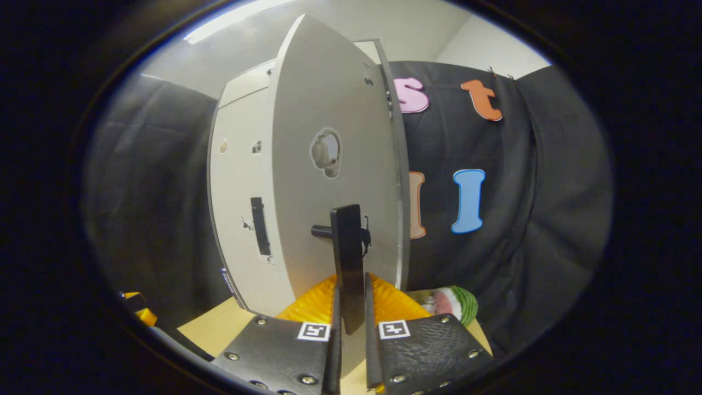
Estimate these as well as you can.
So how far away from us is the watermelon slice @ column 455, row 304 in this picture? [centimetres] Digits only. 47.2
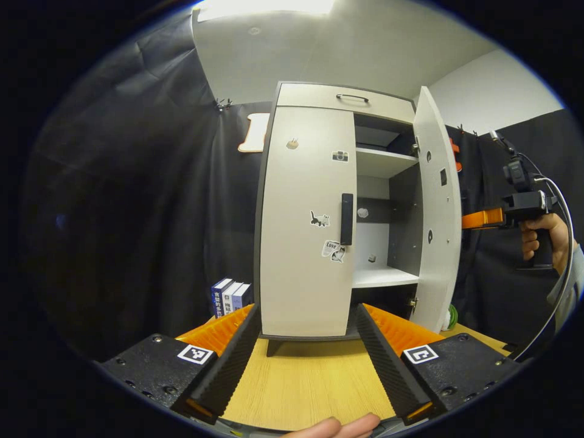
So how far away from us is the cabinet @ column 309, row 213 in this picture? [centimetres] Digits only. 48.7
